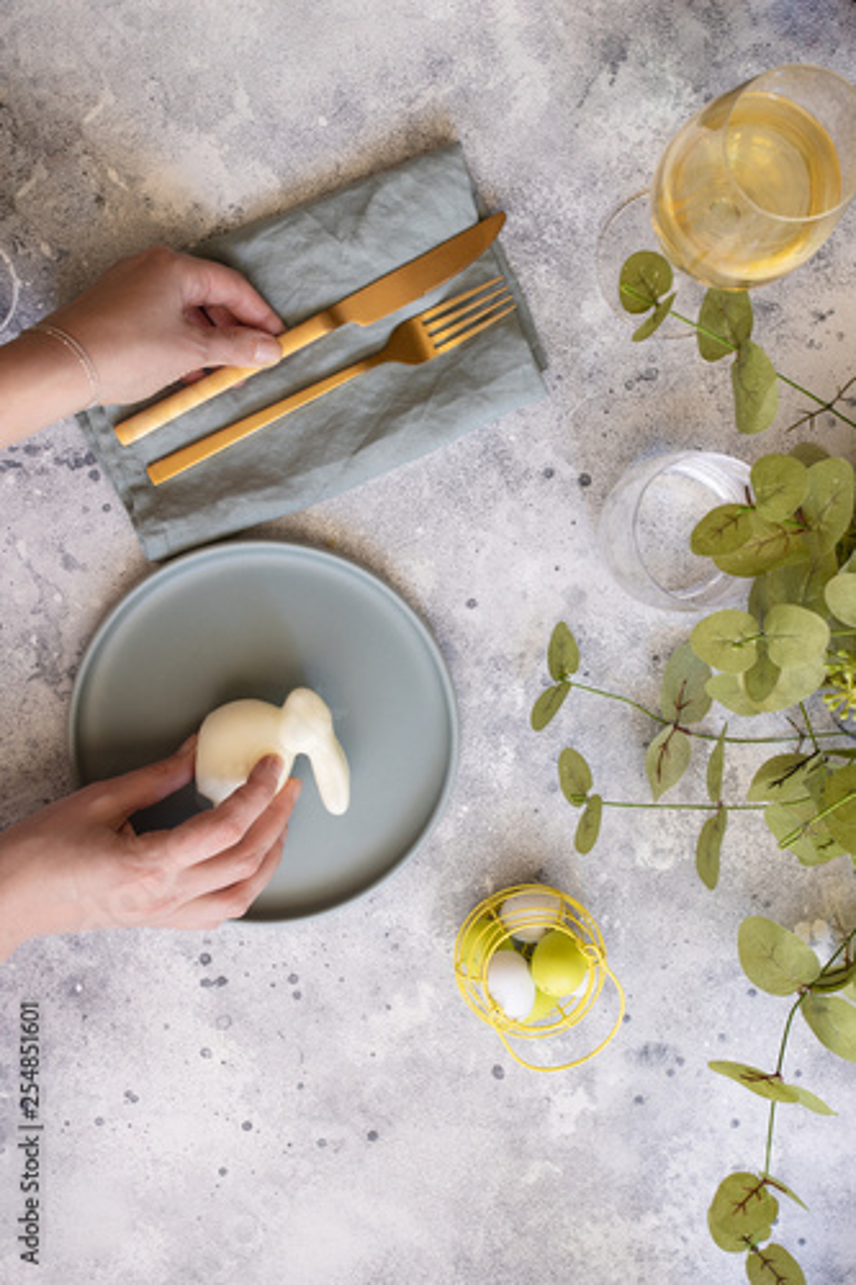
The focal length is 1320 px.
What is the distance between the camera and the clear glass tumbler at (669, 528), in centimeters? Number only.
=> 69.3
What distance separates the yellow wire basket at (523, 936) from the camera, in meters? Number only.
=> 0.705
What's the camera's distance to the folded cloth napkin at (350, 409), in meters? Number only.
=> 0.678
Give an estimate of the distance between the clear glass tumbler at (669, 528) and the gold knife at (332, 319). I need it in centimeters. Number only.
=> 20.4
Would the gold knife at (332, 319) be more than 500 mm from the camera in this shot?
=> yes
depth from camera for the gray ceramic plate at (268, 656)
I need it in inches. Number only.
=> 27.3
